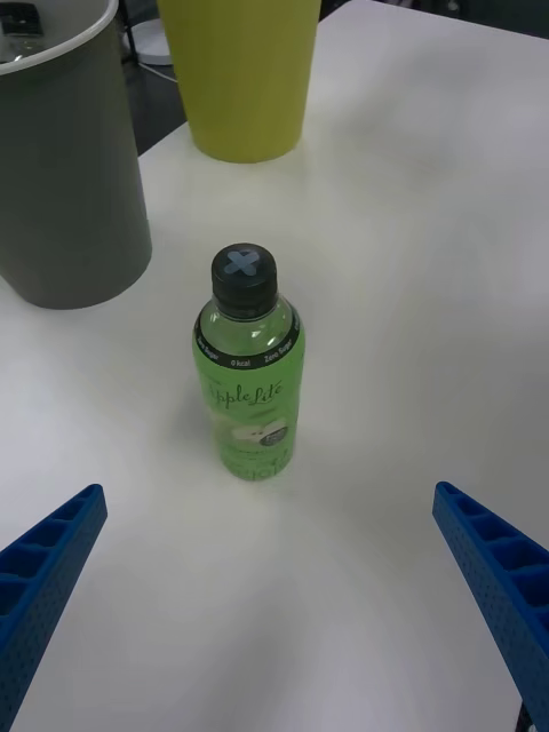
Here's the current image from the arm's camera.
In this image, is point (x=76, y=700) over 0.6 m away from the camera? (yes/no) no
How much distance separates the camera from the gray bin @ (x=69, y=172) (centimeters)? 34.4 cm
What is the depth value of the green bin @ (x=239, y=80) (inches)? 19.7 in
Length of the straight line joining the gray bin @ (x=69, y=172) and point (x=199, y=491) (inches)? 10.5 in
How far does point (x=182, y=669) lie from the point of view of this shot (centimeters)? 29.0 cm
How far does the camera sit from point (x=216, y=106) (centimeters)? 53.3 cm
